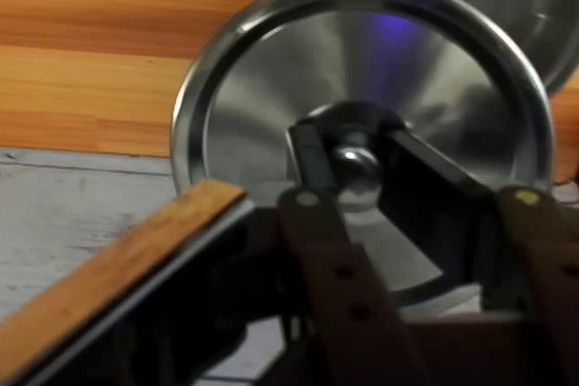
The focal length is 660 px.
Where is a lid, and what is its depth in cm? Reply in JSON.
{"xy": [356, 37], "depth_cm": 18.3}
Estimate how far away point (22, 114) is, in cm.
30.6
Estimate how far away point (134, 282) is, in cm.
9.9
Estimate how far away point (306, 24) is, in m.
0.18
